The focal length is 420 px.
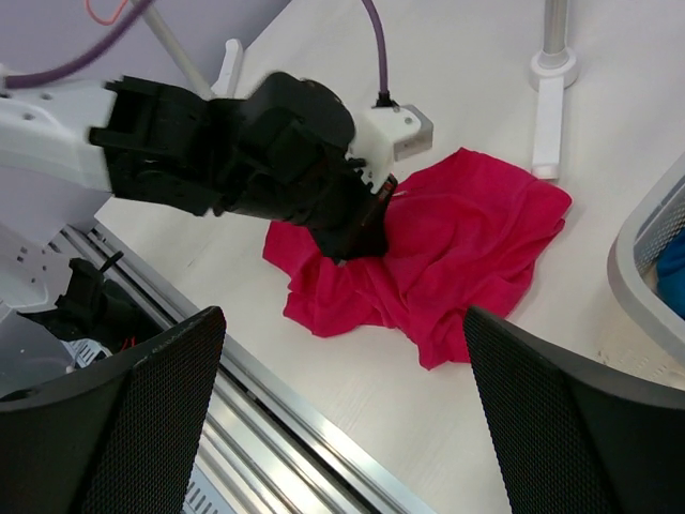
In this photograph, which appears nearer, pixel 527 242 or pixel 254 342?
pixel 527 242

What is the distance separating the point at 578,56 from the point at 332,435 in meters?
0.575

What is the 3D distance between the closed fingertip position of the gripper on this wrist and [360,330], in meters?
0.340

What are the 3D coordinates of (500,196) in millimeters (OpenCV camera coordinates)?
(172, -73, 468)

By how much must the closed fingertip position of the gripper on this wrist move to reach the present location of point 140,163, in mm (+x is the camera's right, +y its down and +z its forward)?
(-131, -83, 120)

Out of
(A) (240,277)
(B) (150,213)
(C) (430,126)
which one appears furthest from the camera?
(B) (150,213)

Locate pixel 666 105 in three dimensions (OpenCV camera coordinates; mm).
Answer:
(371, -181, 481)

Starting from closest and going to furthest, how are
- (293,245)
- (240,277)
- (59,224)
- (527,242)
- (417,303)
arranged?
(417,303)
(527,242)
(293,245)
(240,277)
(59,224)

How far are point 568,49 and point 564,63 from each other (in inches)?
0.71

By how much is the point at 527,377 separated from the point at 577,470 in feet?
0.081

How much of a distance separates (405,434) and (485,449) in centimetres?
7.7

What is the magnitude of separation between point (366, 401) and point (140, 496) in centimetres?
37.3

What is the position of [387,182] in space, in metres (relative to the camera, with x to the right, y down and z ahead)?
(0.035, -0.068, 0.360)

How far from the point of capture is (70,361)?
2.019ft

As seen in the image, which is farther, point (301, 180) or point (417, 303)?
point (417, 303)

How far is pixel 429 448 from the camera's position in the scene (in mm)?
403

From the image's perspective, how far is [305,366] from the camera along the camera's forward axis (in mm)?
486

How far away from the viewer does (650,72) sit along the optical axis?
1.666 feet

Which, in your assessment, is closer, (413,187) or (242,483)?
(242,483)

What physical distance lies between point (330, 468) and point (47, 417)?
1.348ft

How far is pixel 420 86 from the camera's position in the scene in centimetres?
63.1

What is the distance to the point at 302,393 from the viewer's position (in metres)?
0.473

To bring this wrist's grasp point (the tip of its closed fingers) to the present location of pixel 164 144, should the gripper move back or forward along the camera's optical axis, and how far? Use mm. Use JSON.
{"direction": "forward", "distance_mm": 114}

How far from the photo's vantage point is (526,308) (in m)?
0.431

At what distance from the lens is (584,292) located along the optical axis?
0.419m

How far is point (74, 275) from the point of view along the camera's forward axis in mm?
494

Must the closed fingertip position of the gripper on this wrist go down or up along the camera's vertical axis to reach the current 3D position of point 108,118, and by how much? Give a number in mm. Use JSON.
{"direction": "up", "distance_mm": 110}
